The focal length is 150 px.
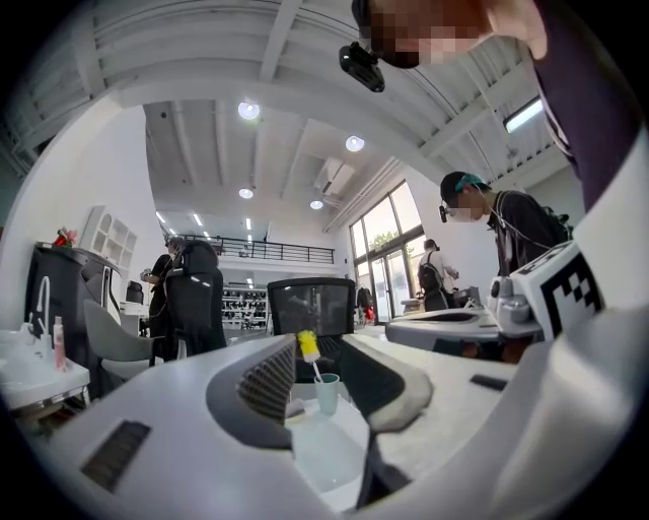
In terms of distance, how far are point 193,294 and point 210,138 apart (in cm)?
564.9

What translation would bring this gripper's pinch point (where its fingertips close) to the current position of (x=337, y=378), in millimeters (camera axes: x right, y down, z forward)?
(34, 322, 306)

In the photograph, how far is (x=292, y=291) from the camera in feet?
2.530

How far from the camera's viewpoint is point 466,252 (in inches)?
97.97

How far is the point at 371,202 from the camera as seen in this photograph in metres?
5.501

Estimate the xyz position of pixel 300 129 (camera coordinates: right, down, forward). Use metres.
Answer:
(-0.713, -4.010, 3.828)

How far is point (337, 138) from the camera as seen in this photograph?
13.457ft

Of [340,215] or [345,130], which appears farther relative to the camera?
[340,215]

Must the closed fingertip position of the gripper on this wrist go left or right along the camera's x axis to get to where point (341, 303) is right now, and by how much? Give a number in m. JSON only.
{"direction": "right", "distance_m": 0.083}

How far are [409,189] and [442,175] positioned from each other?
9.661ft

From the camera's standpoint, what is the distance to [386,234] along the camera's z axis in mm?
4968

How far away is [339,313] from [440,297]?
148.1 centimetres

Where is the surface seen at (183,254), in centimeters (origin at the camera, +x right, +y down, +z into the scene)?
(-71.3, -3.0, 61.5)

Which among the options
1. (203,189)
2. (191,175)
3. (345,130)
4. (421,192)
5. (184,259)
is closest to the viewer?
(184,259)

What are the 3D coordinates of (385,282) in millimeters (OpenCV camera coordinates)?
(2080, 759, 4915)

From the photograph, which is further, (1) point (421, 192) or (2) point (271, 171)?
(2) point (271, 171)

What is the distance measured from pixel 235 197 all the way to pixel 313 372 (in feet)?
22.107

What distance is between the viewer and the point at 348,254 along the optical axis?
20.688 ft

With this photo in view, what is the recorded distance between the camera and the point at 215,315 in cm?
58.7

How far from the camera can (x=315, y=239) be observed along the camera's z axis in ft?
22.951

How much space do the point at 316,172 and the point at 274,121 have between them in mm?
2349

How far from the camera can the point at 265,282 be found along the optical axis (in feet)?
19.137

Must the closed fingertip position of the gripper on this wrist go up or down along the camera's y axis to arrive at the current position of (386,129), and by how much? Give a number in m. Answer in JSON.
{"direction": "up", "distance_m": 1.412}

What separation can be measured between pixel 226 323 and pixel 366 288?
5.304m

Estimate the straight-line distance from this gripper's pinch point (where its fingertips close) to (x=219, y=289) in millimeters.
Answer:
686

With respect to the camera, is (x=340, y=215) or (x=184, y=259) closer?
(x=184, y=259)

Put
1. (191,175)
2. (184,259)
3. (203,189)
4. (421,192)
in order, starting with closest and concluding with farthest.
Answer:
(184,259) < (421,192) < (191,175) < (203,189)
